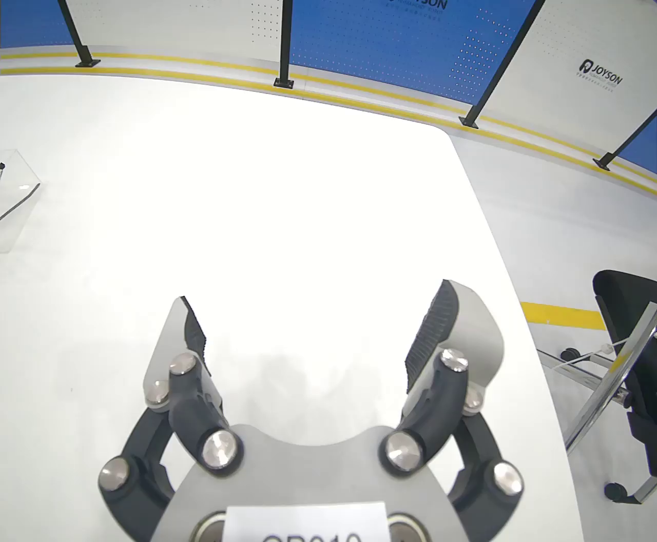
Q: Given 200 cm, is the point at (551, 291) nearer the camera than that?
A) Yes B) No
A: A) Yes
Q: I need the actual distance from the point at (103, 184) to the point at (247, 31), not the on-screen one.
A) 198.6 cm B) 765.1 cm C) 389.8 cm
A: A) 198.6 cm
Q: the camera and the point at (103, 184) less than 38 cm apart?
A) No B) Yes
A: B) Yes
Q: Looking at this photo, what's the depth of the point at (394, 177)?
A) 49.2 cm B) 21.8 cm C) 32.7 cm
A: C) 32.7 cm
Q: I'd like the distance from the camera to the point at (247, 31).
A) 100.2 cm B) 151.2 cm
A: B) 151.2 cm
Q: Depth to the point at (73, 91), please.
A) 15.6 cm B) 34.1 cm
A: B) 34.1 cm
